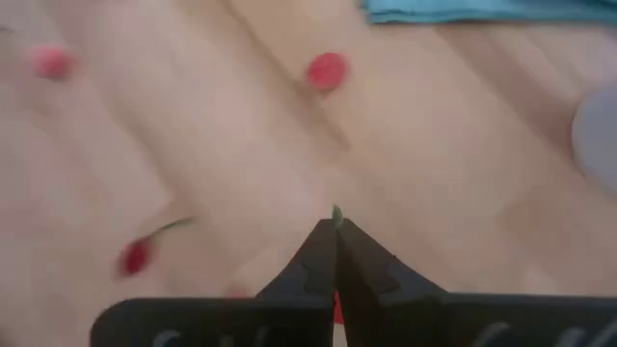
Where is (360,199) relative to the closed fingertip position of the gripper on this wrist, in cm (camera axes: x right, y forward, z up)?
(3.0, 12.7, 0.0)

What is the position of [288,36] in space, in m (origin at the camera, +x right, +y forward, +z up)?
(-0.014, 0.260, 0.116)

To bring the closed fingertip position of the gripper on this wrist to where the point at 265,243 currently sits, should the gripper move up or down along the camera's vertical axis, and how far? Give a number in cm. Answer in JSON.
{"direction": "down", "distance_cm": 3.4}

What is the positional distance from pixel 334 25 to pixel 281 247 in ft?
0.60

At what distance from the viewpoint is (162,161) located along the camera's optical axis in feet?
0.85

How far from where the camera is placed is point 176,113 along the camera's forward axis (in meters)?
0.26

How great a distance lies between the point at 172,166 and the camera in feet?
0.85

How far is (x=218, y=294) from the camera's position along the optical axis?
241 millimetres

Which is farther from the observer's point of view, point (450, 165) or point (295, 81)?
point (295, 81)

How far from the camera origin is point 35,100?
0.28 meters

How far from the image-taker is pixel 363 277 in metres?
0.07

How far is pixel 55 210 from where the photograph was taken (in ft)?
0.88

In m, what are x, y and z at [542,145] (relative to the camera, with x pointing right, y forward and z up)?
(0.173, 0.225, 0.022)

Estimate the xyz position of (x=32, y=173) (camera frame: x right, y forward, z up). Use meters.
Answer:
(-0.244, 0.275, 0.002)

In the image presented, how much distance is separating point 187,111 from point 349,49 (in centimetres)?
14.4

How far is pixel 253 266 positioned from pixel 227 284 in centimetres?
2.5

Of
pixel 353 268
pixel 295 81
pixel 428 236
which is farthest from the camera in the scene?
pixel 295 81

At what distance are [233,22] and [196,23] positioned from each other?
0.114 feet

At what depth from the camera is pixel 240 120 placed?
256 mm

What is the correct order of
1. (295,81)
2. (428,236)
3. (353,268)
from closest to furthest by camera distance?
(353,268) → (428,236) → (295,81)

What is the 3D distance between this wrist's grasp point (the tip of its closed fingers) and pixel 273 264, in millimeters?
143

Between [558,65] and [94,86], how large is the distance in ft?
1.25

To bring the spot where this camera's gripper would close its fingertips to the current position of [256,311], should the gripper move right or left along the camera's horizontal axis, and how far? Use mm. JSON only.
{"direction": "left", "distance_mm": 16}

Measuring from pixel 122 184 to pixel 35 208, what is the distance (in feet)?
0.28

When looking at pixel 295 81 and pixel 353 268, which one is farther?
pixel 295 81

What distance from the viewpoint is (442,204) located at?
0.750ft
